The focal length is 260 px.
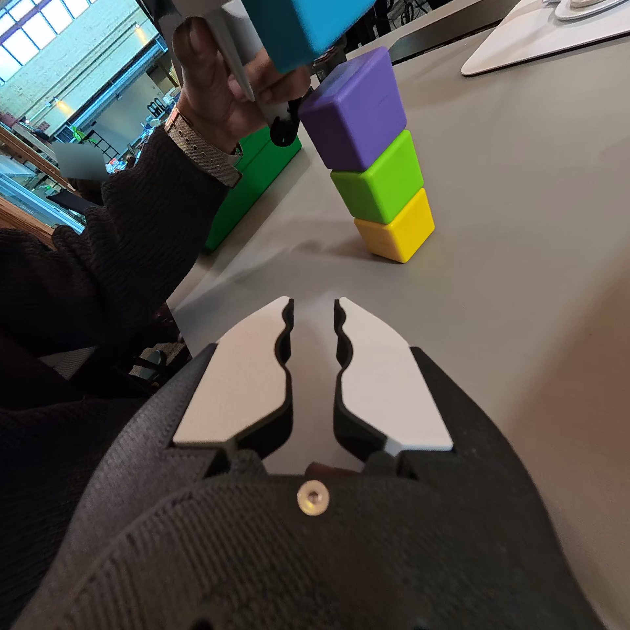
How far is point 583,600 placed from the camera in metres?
0.043

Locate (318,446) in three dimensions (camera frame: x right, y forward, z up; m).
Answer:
(0.002, 0.174, -0.087)

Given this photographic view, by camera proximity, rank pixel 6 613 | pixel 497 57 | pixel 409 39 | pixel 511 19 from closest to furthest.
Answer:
pixel 6 613, pixel 497 57, pixel 511 19, pixel 409 39

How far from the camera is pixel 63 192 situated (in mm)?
1783

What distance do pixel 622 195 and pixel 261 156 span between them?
44.8cm

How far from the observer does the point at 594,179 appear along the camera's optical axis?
0.171 m

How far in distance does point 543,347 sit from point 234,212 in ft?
1.479

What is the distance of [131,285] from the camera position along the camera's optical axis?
301mm

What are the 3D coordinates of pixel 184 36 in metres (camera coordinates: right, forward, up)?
(-0.077, 0.157, 0.166)

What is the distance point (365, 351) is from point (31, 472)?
25.1 centimetres

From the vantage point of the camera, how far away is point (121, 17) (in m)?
4.666

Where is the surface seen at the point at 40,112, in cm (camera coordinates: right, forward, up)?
(-488.7, 470.6, 360.2)

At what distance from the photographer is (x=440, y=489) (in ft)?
0.183

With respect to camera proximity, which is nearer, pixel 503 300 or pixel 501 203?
pixel 503 300

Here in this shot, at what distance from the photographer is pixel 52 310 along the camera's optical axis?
0.941 ft

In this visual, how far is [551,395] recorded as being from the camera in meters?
0.126

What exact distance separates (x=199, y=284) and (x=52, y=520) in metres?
0.306

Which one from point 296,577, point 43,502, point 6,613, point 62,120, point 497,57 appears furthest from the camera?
point 62,120

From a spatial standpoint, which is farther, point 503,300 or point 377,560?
point 503,300

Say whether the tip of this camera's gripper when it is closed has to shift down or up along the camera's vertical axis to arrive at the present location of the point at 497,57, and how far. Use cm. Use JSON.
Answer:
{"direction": "up", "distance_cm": 28.6}

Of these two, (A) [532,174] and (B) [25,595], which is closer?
(B) [25,595]

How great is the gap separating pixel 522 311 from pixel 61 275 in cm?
42.1

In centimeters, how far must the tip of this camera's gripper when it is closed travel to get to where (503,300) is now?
11.6

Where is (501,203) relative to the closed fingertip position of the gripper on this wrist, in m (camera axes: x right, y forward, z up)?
(0.141, 0.053, 0.077)

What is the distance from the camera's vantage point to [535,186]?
0.628 feet

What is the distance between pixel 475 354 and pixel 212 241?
41.6 cm

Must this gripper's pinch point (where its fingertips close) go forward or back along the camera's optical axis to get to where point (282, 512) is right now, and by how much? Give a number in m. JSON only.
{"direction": "back", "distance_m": 0.097}
